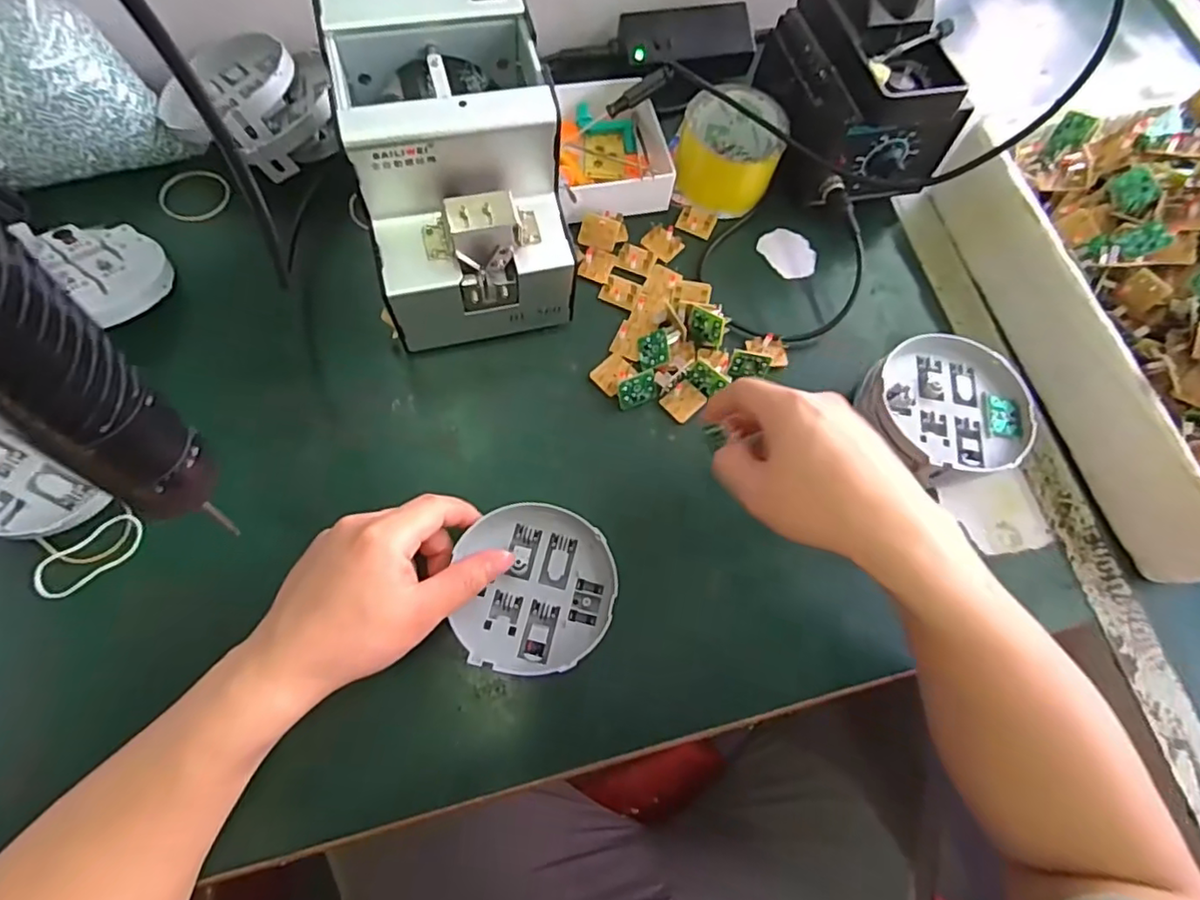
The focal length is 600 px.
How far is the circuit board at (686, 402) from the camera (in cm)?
44.5
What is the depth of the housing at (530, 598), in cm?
38.0
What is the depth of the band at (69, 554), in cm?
36.9
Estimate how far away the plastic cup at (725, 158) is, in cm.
50.1
